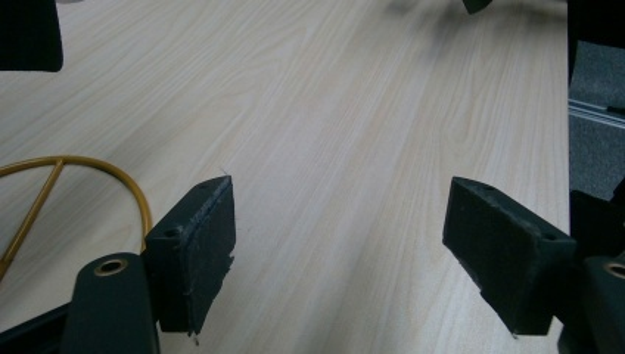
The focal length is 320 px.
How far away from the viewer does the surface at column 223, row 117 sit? 10 inches
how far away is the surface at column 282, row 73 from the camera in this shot 11 inches
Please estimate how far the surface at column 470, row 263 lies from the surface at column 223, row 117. 8 inches
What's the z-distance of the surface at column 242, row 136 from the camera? 9 inches
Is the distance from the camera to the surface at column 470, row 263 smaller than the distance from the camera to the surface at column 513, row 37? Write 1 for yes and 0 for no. 1
